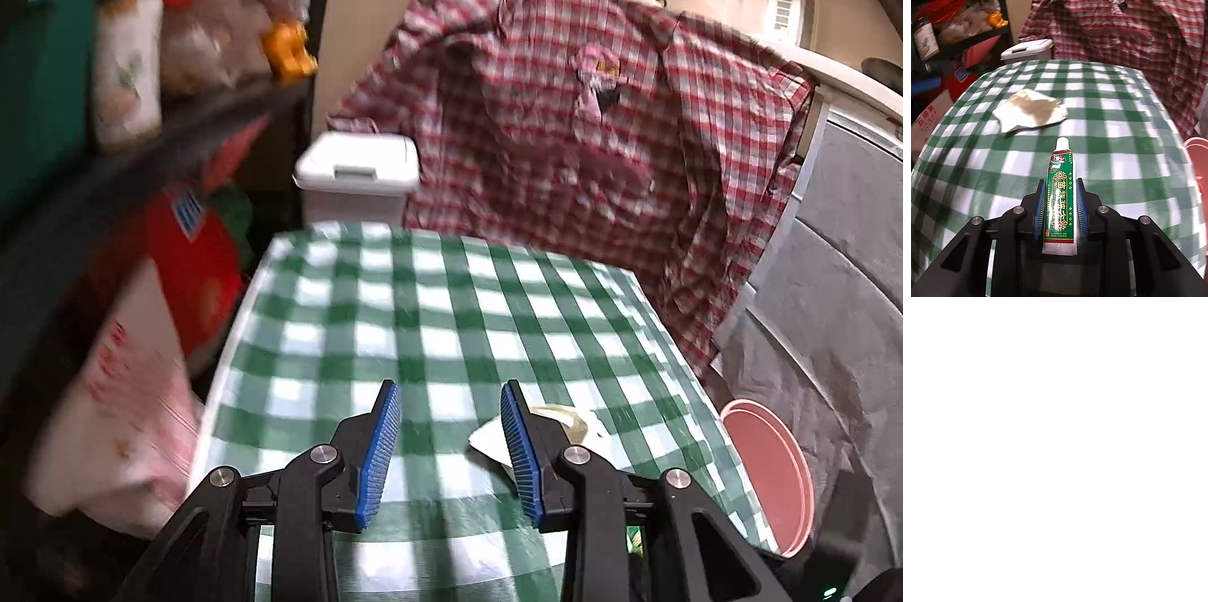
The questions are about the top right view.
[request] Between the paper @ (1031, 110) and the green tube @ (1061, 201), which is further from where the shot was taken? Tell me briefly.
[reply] Farther: the paper
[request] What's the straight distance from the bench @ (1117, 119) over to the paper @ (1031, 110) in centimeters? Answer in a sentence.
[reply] My estimate is 12.2 cm.
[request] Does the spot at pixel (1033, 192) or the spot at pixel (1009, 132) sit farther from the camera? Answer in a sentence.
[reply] It would be the spot at pixel (1009, 132).
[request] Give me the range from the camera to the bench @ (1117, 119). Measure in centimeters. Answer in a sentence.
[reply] I'd say 18.6 cm.
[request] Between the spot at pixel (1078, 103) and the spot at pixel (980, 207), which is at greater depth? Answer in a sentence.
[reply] It's the spot at pixel (1078, 103).
